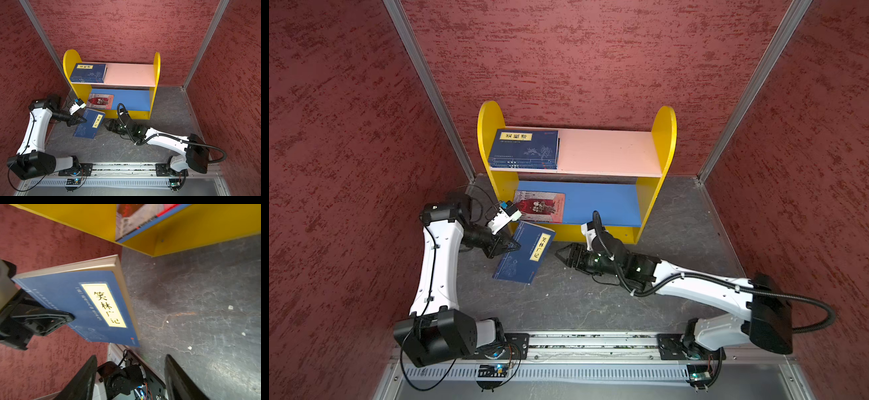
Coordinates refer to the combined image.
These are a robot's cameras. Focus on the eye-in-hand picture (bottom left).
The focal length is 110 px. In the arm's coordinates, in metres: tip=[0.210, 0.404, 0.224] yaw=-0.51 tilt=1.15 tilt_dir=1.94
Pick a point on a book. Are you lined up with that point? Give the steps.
Book: at (84, 305)
Where the gripper would land if it went straight down: (227, 338)
Error right in the picture ~ -0.076 m
Error up in the picture ~ 0.050 m
Picture right, in the arm's axes = (cos(yaw), sin(yaw)) = (cos(-0.51), sin(-0.51)) = (0.873, -0.488)
Picture up, in the arm's axes = (-sin(yaw), cos(yaw)) = (0.488, 0.873)
Move = error right * picture right + error up * picture up = -0.076 * (0.873, -0.488) + 0.050 * (0.488, 0.873) = (-0.042, 0.081) m
Goal = tip + move = (0.210, 0.404) + (-0.042, 0.081) = (0.168, 0.485) m
Distance to move = sqrt((-0.042)**2 + 0.081**2) = 0.091 m
Lined up (within 0.02 m)? 0.091 >= 0.02, so no
